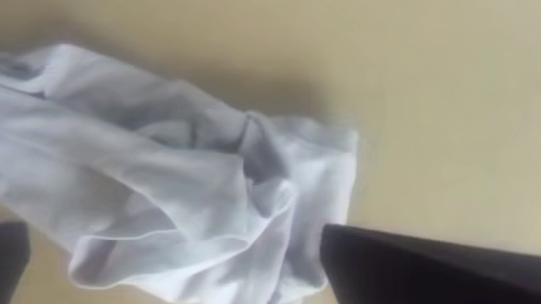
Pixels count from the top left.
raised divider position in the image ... can't see any raised divider
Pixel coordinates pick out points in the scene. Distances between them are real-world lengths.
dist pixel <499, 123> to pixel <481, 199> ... 6.4 cm
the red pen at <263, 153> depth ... not in frame
